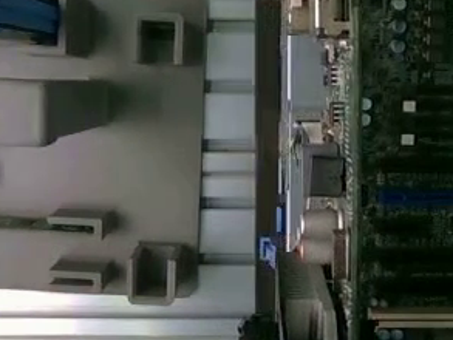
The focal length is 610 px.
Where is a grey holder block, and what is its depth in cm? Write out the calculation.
Pixel: (27, 112)
Edge pixels: (46, 81), (46, 144)
Apparent size = 144 - 81 = 63 px
Physical size ≈ 2.8 cm
Distance from the camera = focal length × physical size / apparent size = 610 × 2.8 / 63 = 27.1 cm
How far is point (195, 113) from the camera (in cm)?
40.5
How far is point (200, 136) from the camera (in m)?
0.408
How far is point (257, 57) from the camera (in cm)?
39.1
